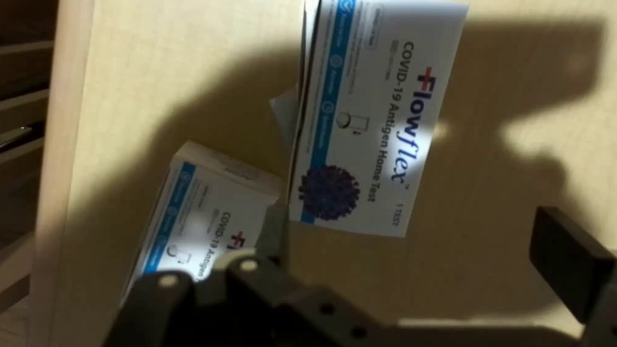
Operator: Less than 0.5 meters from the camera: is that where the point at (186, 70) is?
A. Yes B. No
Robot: A.
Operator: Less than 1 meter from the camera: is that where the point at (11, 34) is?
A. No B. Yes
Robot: B.
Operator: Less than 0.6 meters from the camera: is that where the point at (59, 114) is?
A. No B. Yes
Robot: B.
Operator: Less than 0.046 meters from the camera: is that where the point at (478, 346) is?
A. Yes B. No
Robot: B.
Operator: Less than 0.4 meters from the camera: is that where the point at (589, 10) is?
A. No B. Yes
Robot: B.
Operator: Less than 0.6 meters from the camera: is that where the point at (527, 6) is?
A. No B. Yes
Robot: B.
